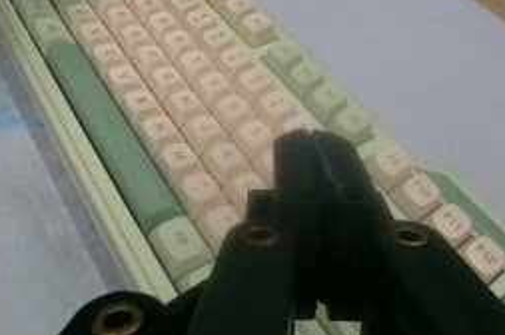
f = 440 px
Tell me how wide the space bar is. Measure in mm. Looks like 17 millimetres.
Estimate the distance that separates the space bar at pixel x=142, y=186 and the keyboard at pixel x=170, y=80. Measure in mm. I'd say 63 millimetres.
Which sits further from the lens, the space bar or the keyboard? The keyboard is further away.
